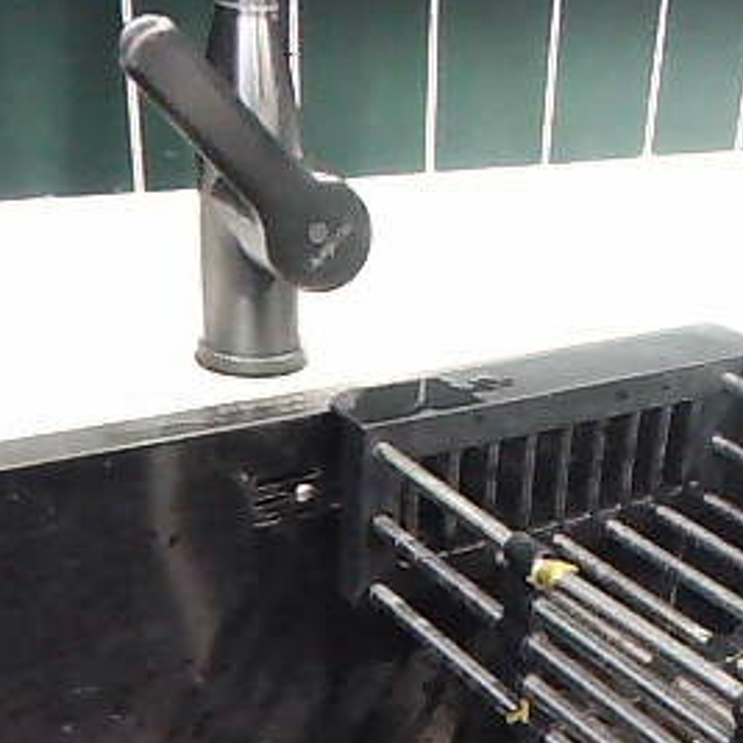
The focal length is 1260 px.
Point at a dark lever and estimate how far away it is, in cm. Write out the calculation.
Position in the image: (313, 215)
Edges: (154, 15), (348, 279)
Apparent span = √((348 − 154)² + (279 − 15)²) = 328 px
Physical span ≈ 11.0 cm
Distance = focal length × physical span ÷ apparent span = 1260 × 11.0 ÷ 328 = 42.3 cm
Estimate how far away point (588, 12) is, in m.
0.675
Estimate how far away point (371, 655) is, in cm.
56.3
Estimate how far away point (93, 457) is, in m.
0.444
